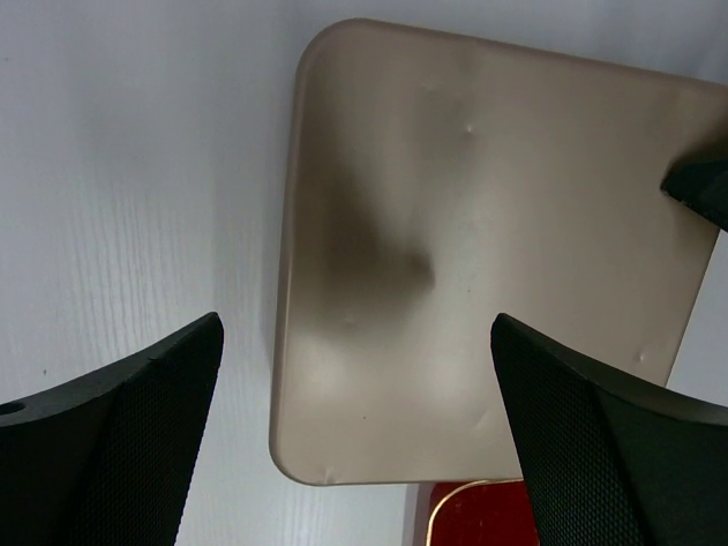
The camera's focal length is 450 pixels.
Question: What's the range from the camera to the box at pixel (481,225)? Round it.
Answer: 7 inches

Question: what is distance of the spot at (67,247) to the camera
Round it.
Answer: 8 inches

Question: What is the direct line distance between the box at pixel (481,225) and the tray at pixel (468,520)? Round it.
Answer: 9 inches

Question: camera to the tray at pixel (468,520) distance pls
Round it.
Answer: 12 inches

